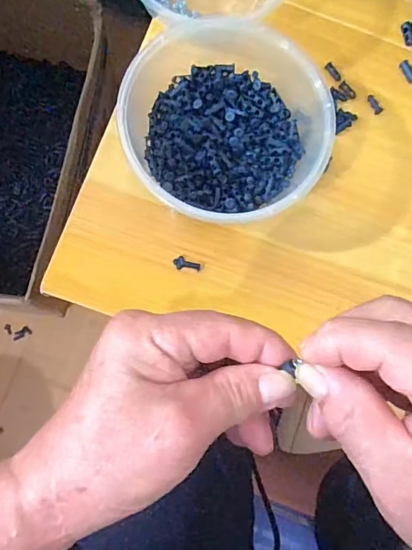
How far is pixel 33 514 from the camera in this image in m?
0.176

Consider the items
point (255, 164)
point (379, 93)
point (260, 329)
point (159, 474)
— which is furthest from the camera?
point (379, 93)

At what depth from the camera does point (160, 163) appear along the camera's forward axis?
1.122 ft

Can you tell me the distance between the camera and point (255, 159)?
13.77 inches

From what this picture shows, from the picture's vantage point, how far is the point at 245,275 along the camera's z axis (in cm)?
35.7

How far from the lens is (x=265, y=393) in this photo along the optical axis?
20.6 centimetres

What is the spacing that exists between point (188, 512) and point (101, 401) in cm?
22.1

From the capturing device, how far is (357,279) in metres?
0.358

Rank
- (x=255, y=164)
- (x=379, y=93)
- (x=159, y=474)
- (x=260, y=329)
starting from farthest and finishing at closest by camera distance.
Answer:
(x=379, y=93) > (x=255, y=164) > (x=260, y=329) > (x=159, y=474)

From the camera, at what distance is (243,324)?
20.8 centimetres

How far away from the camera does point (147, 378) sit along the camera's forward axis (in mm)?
188

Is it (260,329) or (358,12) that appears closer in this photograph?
(260,329)

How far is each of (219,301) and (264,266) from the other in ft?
0.143

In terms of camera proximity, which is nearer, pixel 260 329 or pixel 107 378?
pixel 107 378

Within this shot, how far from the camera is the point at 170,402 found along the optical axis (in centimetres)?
18.4

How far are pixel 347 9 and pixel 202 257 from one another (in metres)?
0.241

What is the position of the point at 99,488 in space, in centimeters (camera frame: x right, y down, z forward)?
(-4.1, 8.1, 17.7)

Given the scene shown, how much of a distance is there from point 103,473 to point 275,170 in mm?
246

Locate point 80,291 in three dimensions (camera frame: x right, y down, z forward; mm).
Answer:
(-94, 12, 351)

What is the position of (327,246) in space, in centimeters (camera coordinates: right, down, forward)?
(9.3, -2.2, 35.8)

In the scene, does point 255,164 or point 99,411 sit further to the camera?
point 255,164

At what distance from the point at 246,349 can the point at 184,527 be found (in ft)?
0.718
